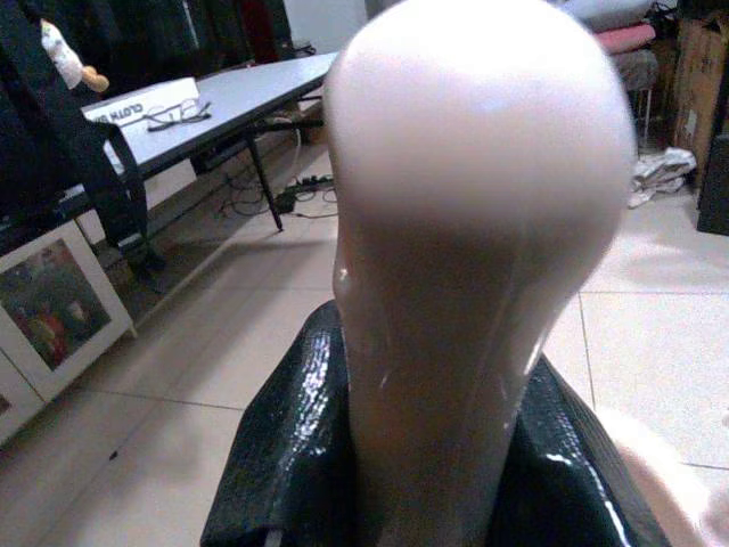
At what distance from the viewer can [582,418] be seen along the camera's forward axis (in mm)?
64

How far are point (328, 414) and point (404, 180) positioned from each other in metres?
0.030

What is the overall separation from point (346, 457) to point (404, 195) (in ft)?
0.110

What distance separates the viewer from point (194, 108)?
1.004 metres

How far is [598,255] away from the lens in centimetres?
6.3

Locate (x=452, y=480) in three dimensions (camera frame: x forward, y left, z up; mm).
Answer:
(55, -10, -24)

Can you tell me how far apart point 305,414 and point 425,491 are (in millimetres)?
17

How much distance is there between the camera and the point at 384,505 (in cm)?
5.9

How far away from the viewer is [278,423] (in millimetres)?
59

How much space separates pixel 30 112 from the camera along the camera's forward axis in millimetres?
510

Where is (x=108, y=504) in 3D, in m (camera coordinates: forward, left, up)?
(0.941, 0.528, -0.465)

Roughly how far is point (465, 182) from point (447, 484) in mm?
35

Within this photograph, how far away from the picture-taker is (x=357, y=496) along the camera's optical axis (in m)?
0.061

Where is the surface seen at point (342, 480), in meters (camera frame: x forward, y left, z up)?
(0.059, 0.003, -0.026)

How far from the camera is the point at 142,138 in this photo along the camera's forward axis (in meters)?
0.841

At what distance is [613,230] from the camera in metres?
0.062

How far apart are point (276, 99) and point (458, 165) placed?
0.969m

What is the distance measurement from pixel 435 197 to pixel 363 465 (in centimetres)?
3.5
